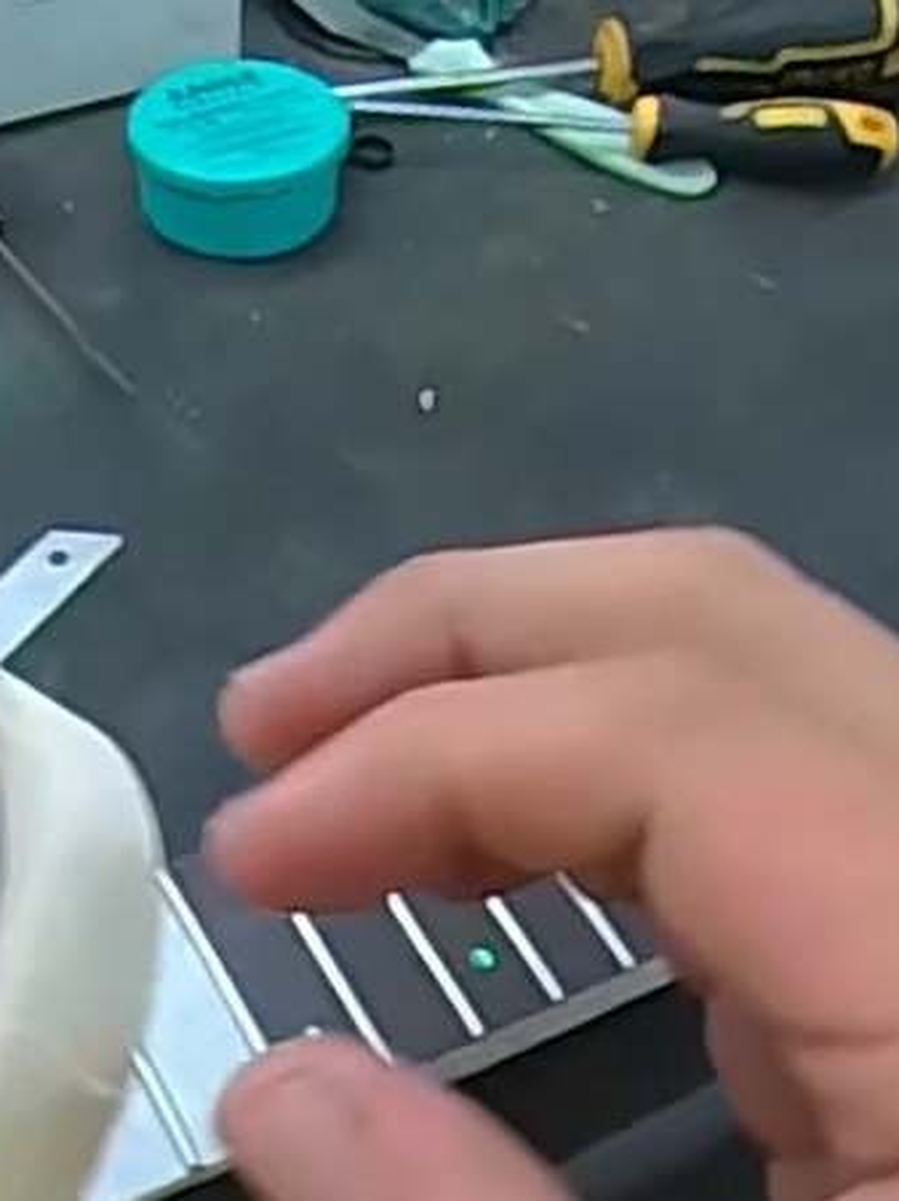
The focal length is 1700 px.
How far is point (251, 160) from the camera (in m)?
0.493
